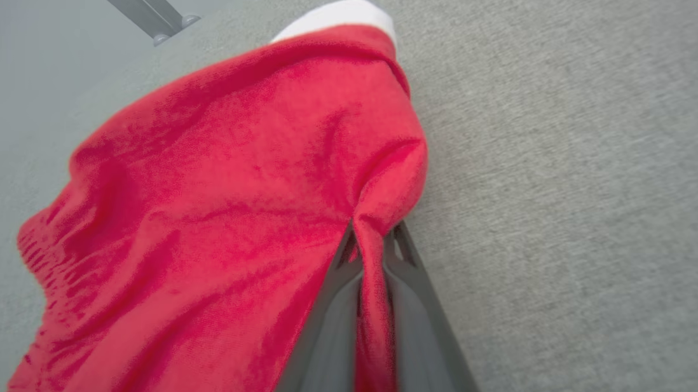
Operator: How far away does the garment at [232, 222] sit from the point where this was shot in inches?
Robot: Estimated at 5.0 inches.
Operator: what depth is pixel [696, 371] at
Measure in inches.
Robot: 3.1 inches.
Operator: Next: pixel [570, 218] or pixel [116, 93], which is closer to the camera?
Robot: Pixel [570, 218], it seems.
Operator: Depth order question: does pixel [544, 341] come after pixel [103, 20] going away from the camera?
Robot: No
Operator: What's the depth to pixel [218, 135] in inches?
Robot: I'd estimate 5.1 inches.
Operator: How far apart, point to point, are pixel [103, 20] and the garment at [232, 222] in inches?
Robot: The distance is about 25.5 inches.
